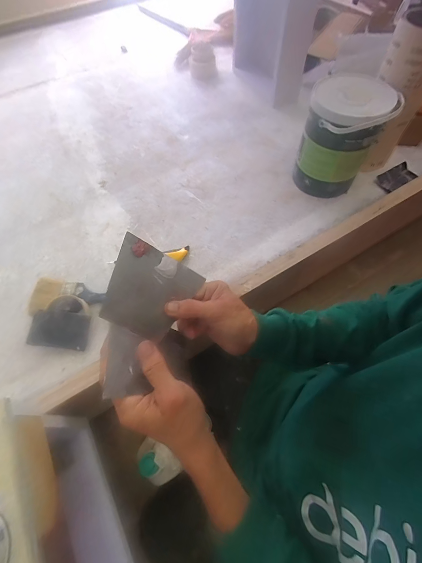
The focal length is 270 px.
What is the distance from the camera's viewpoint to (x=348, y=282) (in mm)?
997

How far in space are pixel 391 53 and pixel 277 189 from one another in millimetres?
335

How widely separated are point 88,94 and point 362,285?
1208mm

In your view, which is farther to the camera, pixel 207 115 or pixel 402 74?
pixel 207 115

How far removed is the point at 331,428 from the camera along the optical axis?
0.35m

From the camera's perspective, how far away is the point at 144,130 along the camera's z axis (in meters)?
0.85

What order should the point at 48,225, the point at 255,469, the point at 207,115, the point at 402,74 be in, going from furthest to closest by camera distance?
the point at 207,115
the point at 48,225
the point at 402,74
the point at 255,469

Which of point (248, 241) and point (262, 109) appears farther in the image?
point (262, 109)

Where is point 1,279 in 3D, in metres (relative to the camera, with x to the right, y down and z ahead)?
(-0.478, -0.004, 0.606)

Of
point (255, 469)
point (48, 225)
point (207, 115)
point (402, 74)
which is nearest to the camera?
point (255, 469)

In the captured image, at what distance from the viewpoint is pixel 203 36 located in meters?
1.02

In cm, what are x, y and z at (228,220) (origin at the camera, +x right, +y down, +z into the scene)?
(4.4, -15.5, 67.4)

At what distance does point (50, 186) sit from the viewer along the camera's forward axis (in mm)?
753

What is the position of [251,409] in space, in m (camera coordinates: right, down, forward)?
(0.085, 0.271, 0.563)

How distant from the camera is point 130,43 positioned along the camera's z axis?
107.8 cm

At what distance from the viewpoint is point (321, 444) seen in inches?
14.16

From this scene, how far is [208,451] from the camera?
252mm

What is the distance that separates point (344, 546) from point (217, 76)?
4.010 feet

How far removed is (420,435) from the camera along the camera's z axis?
0.24m

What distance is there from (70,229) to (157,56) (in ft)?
2.90

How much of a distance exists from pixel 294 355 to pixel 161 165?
657mm

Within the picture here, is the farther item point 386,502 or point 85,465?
point 85,465

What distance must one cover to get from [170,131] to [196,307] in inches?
29.24
